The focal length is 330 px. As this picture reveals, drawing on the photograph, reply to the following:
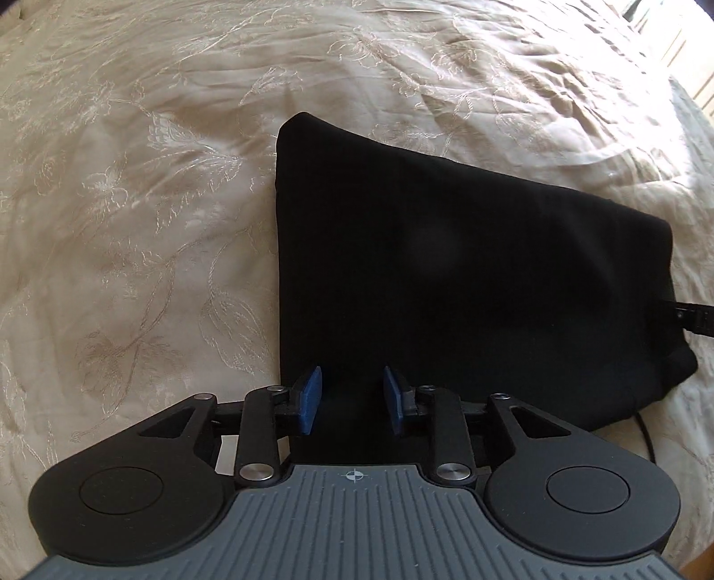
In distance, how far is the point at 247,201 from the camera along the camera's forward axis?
194 millimetres

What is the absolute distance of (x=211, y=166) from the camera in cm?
20.1

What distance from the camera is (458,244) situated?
0.156 metres

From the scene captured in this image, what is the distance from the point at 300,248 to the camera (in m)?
0.168

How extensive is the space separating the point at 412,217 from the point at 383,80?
0.518 feet

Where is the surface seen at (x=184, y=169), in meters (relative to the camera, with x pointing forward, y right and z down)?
(0.199, -0.118, -0.089)

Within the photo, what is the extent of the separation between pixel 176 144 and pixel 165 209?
60 millimetres

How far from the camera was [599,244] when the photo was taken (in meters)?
0.155

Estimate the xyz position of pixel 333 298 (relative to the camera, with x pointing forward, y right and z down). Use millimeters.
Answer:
(158, -9, 1)

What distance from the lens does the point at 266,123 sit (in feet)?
0.701

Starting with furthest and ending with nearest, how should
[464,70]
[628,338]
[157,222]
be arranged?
[464,70]
[157,222]
[628,338]

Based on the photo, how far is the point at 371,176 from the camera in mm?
164

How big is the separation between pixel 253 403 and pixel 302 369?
0.066 metres

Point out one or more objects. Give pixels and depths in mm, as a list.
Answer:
- folded black pants [447,276]: 155 mm
- bedspread [134,223]: 186 mm

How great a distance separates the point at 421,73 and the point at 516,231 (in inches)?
7.21

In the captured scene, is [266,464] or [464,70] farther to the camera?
[464,70]

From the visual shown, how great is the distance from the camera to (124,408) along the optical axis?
6.05 inches

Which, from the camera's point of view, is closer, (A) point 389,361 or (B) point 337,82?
(A) point 389,361
